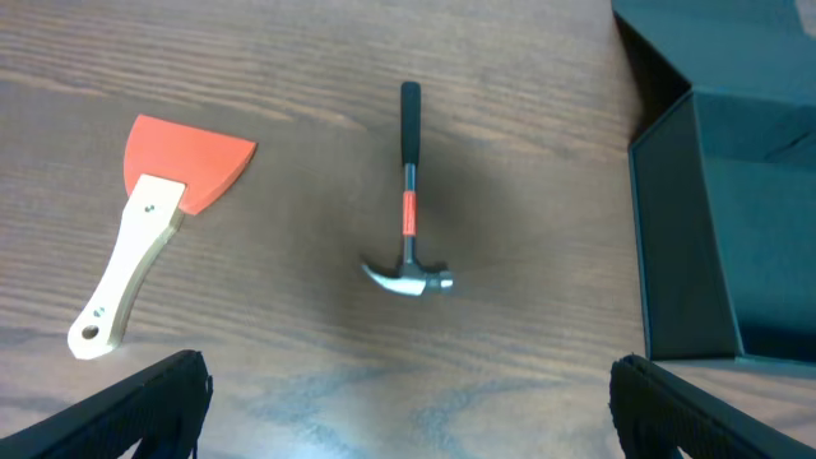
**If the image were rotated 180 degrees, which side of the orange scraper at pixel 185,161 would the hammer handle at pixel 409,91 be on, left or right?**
left

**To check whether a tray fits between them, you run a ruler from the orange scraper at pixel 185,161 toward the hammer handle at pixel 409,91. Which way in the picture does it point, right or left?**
right

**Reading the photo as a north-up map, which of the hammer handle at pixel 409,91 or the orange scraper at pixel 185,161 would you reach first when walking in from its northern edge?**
the hammer handle

